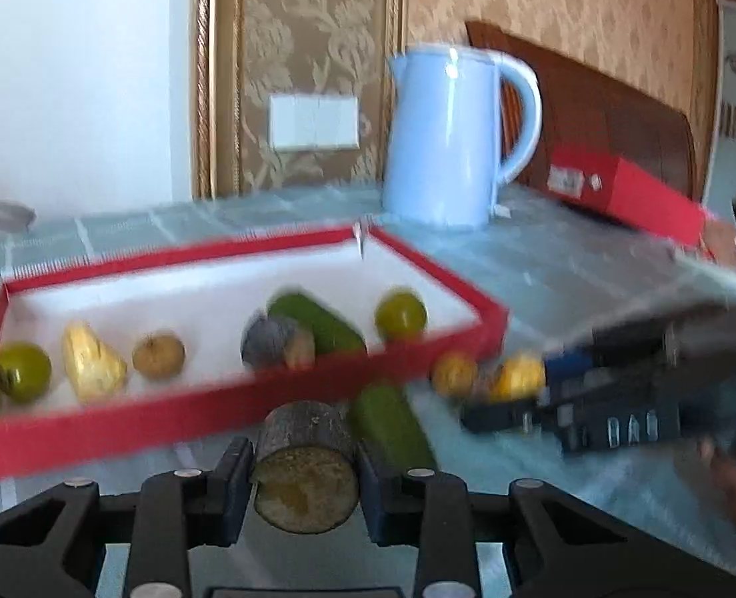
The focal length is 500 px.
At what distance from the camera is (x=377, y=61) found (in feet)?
2.755

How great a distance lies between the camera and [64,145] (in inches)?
25.03

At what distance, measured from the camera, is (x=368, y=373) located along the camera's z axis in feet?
0.864

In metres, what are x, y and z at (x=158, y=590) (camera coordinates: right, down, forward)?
(-0.028, 0.040, 0.056)

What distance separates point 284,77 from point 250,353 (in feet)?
2.026

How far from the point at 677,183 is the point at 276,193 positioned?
1862mm

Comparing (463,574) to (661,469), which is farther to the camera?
(661,469)

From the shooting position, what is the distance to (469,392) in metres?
0.281

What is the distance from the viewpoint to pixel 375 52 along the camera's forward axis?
832 mm

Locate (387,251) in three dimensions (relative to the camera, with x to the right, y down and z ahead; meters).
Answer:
(0.017, -0.041, 0.434)

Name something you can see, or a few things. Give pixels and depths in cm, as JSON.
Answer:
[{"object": "dark-skinned stalk chunk", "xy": [306, 491], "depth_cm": 12.5}, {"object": "kettle", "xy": [456, 141], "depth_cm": 60.4}, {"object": "red box lid", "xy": [622, 191], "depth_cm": 72.6}]

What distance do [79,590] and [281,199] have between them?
0.664m

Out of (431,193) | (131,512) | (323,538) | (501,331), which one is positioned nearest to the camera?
(131,512)

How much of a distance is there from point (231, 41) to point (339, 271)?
1.505 ft

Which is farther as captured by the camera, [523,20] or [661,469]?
[523,20]

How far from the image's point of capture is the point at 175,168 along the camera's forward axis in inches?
29.61

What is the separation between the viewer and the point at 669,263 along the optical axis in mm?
621

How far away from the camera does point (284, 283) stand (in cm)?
40.1
